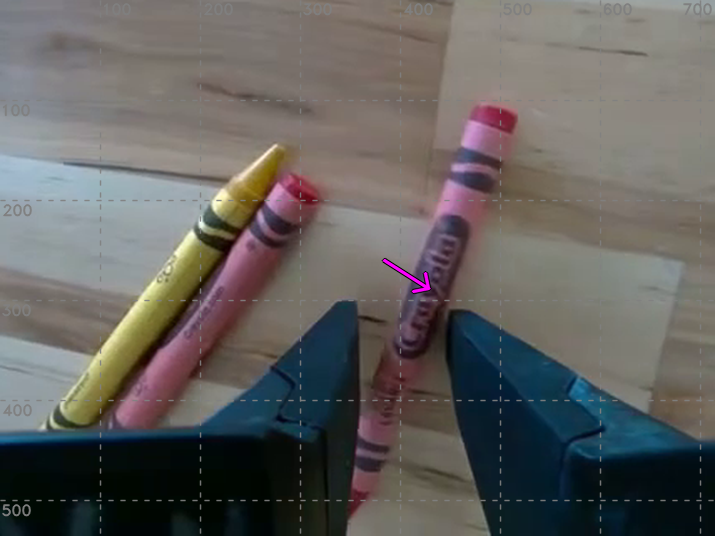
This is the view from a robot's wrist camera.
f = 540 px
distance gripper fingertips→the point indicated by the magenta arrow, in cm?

0.8 cm.

